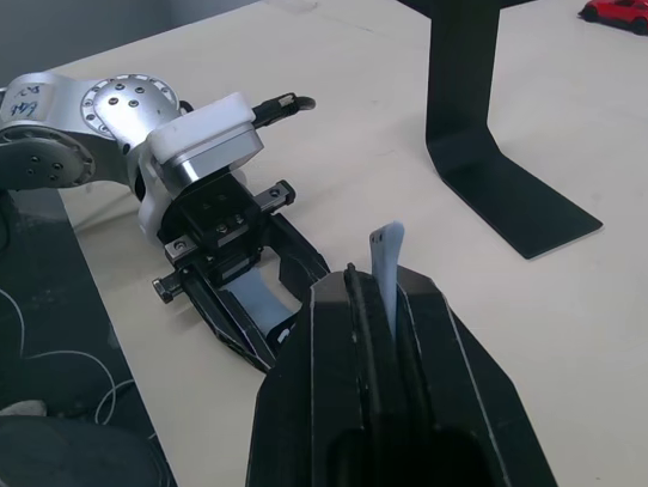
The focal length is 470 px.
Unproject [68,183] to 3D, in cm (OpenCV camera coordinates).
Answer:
(-15.4, -3.6, 28.2)

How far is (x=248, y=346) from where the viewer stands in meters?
0.229

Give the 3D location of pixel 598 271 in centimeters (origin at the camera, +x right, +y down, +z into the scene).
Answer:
(14.6, 1.5, 25.4)

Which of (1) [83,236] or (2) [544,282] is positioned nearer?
(2) [544,282]

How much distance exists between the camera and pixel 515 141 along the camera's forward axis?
14.12 inches

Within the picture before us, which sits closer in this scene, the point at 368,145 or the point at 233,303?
the point at 233,303

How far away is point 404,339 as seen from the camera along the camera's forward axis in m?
0.069

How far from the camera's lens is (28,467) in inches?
12.05

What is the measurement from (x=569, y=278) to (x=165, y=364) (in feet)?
0.708

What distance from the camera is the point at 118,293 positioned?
0.289 m

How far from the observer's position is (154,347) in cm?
25.2

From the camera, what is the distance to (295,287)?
259 millimetres

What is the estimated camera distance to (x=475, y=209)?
0.303 metres

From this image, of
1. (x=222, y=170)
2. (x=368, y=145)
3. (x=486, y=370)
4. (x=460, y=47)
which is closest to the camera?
(x=486, y=370)

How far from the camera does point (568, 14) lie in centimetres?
54.3

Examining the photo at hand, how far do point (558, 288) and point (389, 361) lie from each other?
21.5 cm

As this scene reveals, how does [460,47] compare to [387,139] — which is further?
[387,139]

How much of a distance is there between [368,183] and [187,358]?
173mm

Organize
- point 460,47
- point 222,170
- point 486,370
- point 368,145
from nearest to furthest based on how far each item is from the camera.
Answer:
point 486,370 < point 222,170 < point 460,47 < point 368,145

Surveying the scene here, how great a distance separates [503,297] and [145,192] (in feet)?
0.646

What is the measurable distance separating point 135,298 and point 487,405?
259 mm

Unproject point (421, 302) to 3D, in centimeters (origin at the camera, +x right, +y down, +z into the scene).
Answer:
(1.5, 0.9, 7.4)

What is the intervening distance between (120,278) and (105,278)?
10 millimetres
